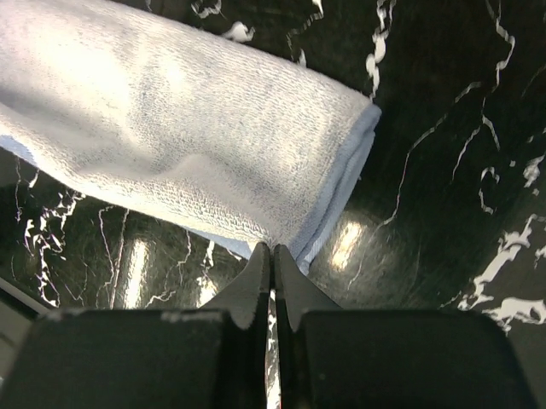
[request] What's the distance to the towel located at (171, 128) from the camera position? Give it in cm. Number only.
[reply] 19.7
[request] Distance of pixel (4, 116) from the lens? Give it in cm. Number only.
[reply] 19.3
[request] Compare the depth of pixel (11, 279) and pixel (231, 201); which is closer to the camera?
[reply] pixel (231, 201)
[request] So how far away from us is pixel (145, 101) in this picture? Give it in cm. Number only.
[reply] 19.8
